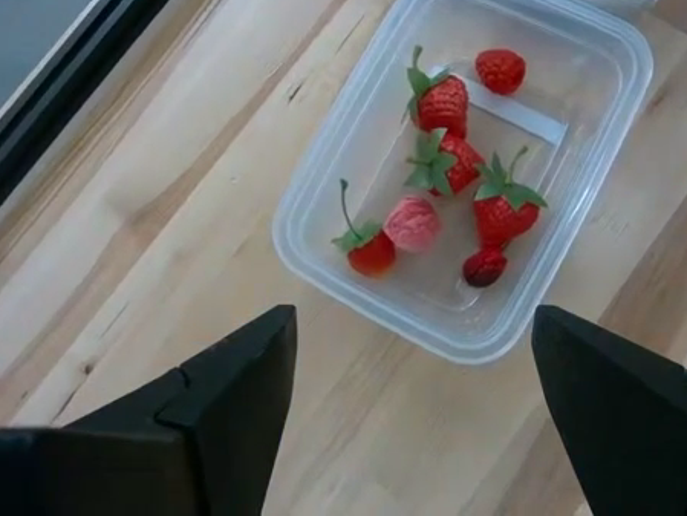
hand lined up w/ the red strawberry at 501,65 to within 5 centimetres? No.
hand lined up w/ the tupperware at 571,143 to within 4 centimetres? No.
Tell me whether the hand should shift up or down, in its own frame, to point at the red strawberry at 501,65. Up.
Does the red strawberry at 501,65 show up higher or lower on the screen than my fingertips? Higher.
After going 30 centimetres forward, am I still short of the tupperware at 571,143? No.
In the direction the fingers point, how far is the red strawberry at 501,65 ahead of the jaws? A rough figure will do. 18 centimetres.
